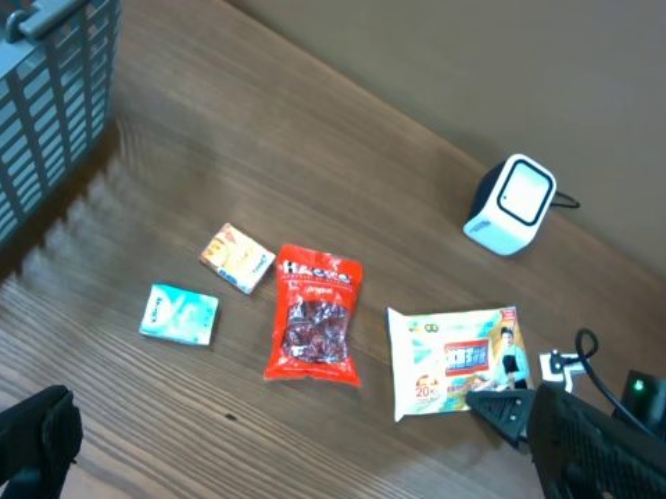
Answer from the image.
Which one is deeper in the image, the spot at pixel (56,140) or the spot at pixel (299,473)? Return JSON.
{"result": "spot at pixel (299,473)"}

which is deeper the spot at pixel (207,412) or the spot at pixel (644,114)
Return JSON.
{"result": "spot at pixel (644,114)"}

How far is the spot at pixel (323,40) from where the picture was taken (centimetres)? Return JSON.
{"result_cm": 68.5}

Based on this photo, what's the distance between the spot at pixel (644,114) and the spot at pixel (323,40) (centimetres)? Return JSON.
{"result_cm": 44.7}

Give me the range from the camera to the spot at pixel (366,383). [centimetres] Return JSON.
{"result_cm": 55.8}

